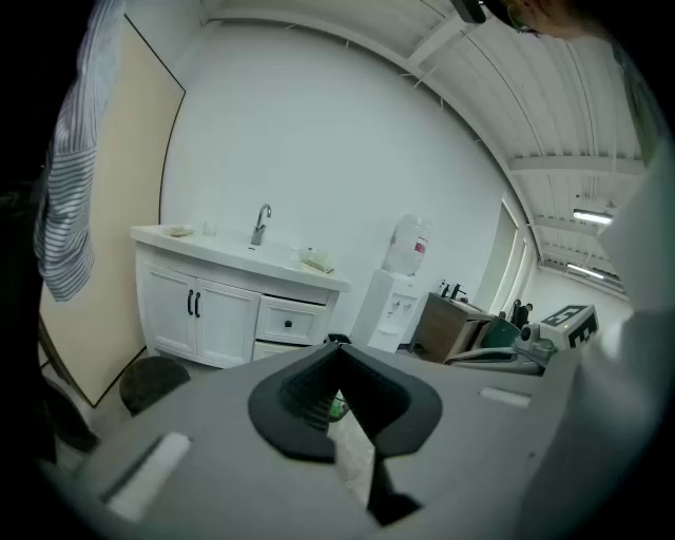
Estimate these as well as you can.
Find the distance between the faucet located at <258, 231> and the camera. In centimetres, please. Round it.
I'd say 87 centimetres.

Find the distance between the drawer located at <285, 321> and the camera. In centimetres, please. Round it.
I'd say 67 centimetres.

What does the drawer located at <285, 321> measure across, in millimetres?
It's about 304 millimetres across.

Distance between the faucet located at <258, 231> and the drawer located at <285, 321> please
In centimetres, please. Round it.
54 centimetres

